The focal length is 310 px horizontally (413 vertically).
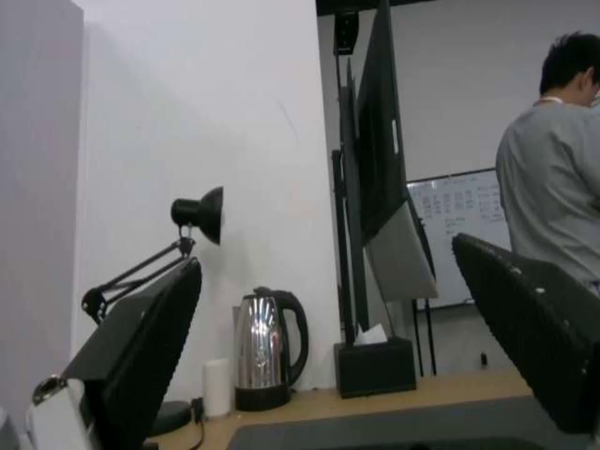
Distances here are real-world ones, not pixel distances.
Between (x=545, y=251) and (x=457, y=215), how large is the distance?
172.0 cm

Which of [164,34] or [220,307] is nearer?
[220,307]

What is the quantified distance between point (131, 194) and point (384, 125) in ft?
2.84

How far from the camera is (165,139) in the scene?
1.04 meters

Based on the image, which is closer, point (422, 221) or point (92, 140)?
point (92, 140)

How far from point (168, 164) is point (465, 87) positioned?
324.4cm

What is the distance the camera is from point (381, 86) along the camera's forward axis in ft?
3.30

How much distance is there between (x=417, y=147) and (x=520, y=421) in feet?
9.44

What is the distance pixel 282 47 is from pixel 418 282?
138.0cm

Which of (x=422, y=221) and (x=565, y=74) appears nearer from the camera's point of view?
(x=565, y=74)

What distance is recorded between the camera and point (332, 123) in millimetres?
3359

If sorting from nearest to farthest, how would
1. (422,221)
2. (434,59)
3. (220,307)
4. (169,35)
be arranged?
(220,307)
(169,35)
(422,221)
(434,59)

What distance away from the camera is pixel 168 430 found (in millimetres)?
699

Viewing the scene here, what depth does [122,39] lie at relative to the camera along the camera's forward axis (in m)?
1.10

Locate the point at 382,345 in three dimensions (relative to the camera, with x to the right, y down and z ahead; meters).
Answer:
(0.221, 0.234, 0.808)

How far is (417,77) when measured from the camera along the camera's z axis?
3.27 meters

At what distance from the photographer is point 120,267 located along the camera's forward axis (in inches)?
38.67

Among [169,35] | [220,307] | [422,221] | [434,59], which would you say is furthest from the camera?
[434,59]

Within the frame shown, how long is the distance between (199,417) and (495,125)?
345.2cm

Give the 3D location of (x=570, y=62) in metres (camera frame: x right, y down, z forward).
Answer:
(1.075, -0.496, 1.188)

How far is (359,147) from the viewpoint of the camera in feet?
3.92

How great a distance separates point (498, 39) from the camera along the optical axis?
10.569ft

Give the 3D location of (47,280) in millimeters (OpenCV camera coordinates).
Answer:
(-750, 116, 890)
